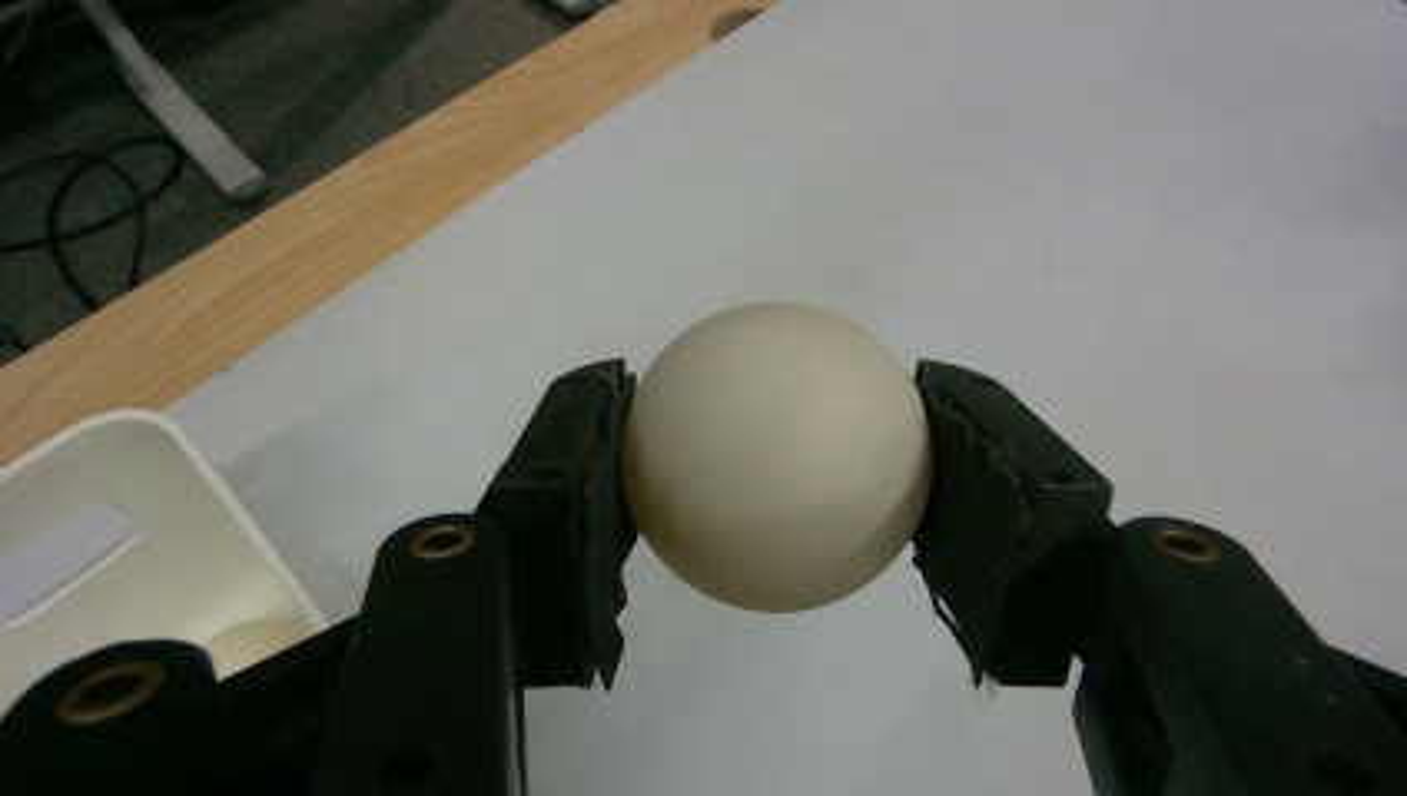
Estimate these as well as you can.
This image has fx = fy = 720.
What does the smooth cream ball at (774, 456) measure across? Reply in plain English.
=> Just about 0.038 meters.
